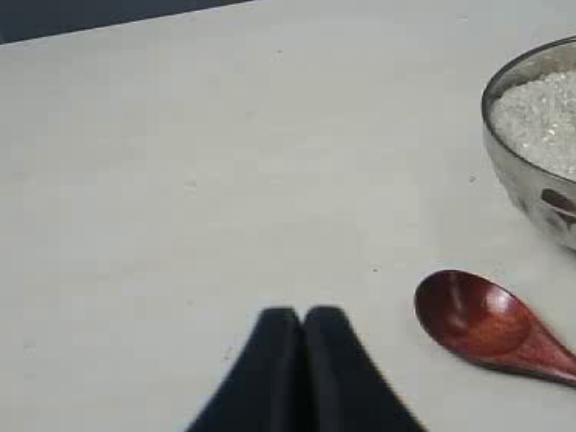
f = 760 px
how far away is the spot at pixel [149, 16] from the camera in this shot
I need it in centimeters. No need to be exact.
98 centimeters

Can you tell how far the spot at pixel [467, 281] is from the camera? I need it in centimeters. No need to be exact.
35 centimeters

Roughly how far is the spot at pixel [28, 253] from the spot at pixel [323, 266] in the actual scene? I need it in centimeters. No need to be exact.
17 centimeters

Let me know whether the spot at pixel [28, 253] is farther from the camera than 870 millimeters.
no

